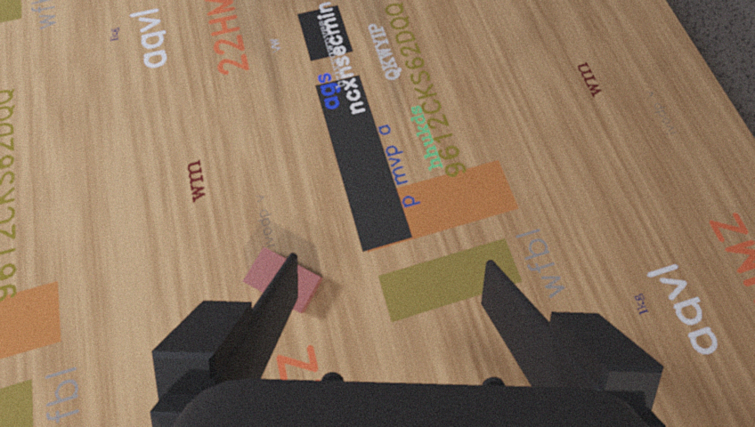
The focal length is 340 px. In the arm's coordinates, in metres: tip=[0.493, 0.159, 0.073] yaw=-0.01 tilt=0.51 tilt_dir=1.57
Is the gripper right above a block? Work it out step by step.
Block: pixel (270, 268)
Going straight down, the gripper lands at: (384, 287)
Error right in the image ≈ -0.077 m
Error up in the image ≈ 0.010 m
Image right, in the arm's axes = (cos(yaw), sin(yaw)) = (cos(-0.01), sin(-0.01)) = (1.000, -0.010)
Image up, in the arm's axes = (-sin(yaw), cos(yaw)) = (0.010, 1.000)
Move = error right * image right + error up * image up = -0.077 * (1.000, -0.010) + 0.010 * (0.010, 1.000) = (-0.077, 0.011) m
Target = tip + move = (0.493, 0.159) + (-0.077, 0.011) = (0.416, 0.170) m
Length of the move = sqrt((-0.077)^2 + 0.011^2) = 0.078 m
Lined up (within 0.02 m)? 0.078 >= 0.02, so no
